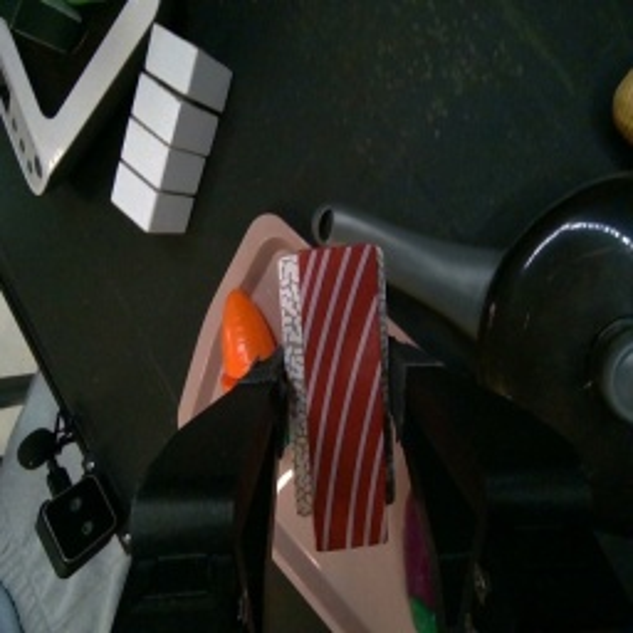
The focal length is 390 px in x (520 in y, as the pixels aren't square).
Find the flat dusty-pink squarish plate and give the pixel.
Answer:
(258, 273)

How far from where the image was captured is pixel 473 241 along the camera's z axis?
8.02 inches

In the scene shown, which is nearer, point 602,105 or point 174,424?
point 602,105

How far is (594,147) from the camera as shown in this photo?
18.0 centimetres

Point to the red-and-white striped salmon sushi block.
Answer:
[344, 372]

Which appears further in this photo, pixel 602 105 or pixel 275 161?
pixel 275 161

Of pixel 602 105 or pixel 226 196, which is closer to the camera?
pixel 602 105

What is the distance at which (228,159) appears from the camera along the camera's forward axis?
0.887 feet

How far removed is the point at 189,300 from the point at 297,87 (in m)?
0.140

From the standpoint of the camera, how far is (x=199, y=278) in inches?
11.37

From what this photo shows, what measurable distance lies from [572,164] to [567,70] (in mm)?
34

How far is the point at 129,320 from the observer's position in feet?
1.058

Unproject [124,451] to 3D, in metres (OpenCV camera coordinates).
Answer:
(-0.169, 0.090, 0.337)

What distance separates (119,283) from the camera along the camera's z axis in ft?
1.069

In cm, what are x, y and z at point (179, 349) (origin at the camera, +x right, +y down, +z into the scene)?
(-10.8, 2.1, 30.1)

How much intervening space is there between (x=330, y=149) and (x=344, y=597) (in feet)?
0.682

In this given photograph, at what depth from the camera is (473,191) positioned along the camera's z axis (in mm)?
203

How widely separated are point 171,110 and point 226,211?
0.059 metres

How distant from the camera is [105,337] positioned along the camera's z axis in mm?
338
